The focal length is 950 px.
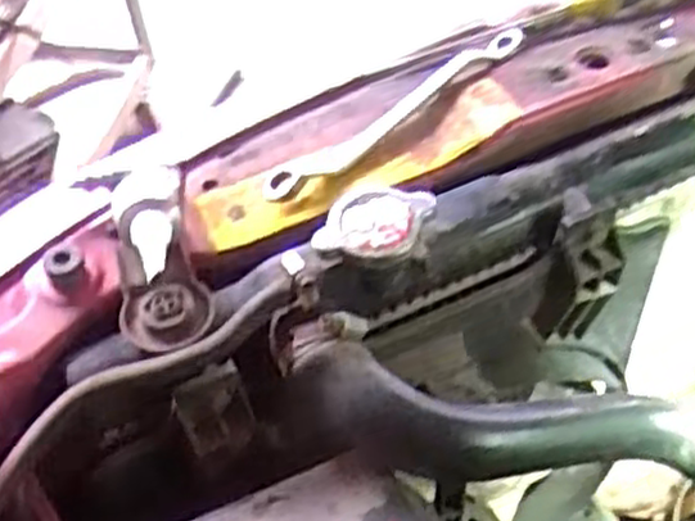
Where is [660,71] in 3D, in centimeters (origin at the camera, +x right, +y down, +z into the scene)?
(18.0, -10.9, 54.3)

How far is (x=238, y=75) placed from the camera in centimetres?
216.9

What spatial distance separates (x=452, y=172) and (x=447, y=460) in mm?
158

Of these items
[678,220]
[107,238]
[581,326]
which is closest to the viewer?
[107,238]

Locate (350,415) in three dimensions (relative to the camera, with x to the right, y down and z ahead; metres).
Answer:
(0.001, 0.071, 0.437)

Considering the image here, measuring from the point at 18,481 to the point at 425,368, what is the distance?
0.679ft

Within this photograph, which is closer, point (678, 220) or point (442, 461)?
point (442, 461)

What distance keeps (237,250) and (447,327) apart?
0.118m

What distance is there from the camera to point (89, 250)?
1.604ft

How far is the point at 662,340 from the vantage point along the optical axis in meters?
0.695

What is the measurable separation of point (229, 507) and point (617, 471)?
0.503 metres

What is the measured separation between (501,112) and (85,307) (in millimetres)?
245

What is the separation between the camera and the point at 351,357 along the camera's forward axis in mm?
438

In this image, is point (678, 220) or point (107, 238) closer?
point (107, 238)

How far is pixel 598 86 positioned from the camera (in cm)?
53.2

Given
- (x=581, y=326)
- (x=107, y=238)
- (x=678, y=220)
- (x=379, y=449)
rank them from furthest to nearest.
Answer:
1. (x=678, y=220)
2. (x=581, y=326)
3. (x=107, y=238)
4. (x=379, y=449)

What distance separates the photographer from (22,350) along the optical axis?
45.2cm

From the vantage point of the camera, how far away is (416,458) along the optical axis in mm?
440

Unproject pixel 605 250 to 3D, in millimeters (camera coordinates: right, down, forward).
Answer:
(138, -5, 505)

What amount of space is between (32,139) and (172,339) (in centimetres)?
111.4

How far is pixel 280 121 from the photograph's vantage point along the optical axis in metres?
0.545

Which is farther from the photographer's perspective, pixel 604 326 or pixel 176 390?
pixel 604 326

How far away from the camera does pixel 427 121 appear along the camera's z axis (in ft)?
1.746
